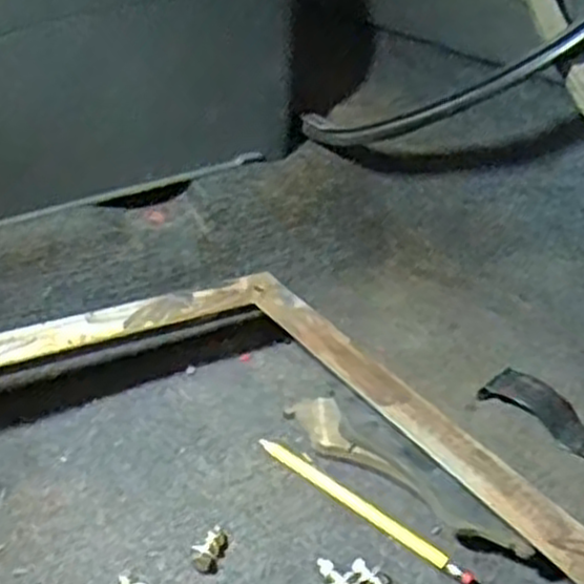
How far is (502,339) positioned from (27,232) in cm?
41.3

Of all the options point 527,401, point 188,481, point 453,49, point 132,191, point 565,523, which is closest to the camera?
point 565,523

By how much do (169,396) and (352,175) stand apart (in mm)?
319

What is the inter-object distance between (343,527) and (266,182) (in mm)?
347

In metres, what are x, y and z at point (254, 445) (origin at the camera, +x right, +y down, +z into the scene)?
(-0.027, 0.111, 0.582)

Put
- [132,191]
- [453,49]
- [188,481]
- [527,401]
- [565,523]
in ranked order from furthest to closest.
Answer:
[453,49] → [132,191] → [527,401] → [188,481] → [565,523]

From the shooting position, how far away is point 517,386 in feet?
2.08

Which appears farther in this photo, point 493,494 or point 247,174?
point 247,174

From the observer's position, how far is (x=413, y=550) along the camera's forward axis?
0.51 meters

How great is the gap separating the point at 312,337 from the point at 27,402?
8.92 inches

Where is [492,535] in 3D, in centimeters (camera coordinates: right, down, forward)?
(12.4, 15.1, 50.4)

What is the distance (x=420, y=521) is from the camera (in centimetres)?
53.5

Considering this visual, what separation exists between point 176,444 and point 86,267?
17.5 centimetres

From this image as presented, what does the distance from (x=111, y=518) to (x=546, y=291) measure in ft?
1.47

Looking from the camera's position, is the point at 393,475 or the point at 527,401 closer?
the point at 393,475

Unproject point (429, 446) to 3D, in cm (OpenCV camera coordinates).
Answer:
(8.8, 9.9, 52.1)

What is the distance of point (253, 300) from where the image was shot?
651 millimetres

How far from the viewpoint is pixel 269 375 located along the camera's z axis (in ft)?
2.18

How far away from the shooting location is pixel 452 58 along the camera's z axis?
831mm

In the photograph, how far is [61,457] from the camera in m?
0.57

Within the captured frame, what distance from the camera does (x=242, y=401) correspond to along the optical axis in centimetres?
63.0

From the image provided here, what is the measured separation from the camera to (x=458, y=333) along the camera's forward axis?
2.408 ft

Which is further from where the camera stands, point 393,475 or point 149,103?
point 149,103
